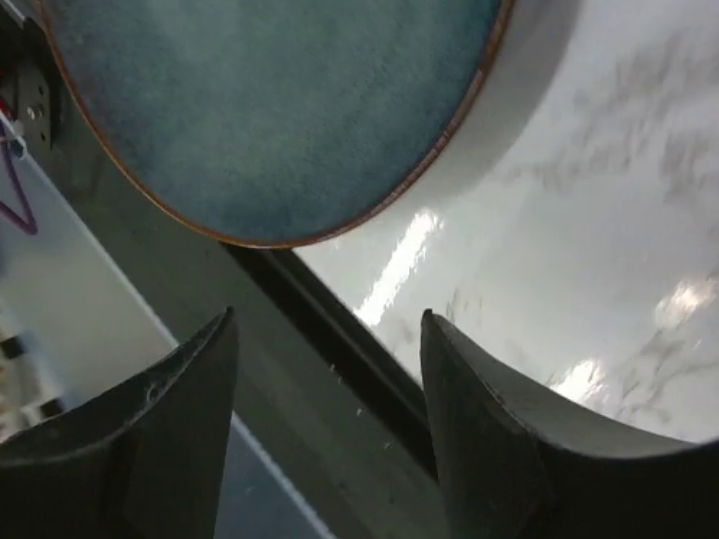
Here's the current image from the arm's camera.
For this image, determine the depth of the spot at pixel column 624, row 363. Use inches. Leave out the unit. 6.9
Please report the distance between the lens and the spot at pixel column 460, row 16. Use inches. Leave out the unit. 6.1
How far does the camera sit from the spot at pixel column 291, row 58, in inches? Leave out the unit. 8.0
